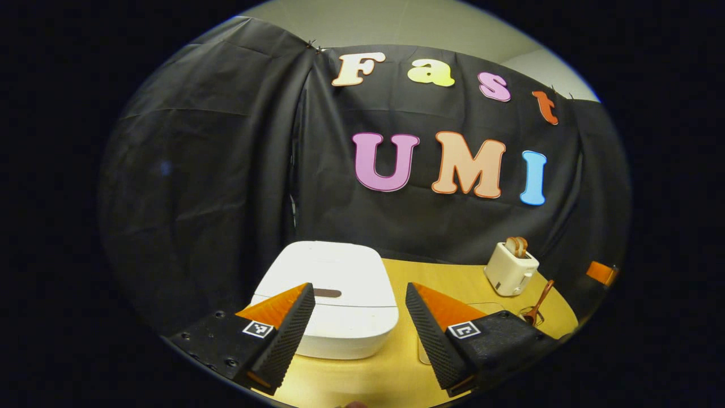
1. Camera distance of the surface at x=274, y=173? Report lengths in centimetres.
That's 70.3 centimetres.
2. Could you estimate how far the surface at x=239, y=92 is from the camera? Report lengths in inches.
It's about 16.0 inches away.
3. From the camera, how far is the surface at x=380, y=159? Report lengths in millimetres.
I'd estimate 763 millimetres.
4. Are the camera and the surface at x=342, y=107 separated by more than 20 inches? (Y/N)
Y
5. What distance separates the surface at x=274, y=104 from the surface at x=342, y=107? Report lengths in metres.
They're about 0.335 metres apart.
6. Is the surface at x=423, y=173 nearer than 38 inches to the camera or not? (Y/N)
Y
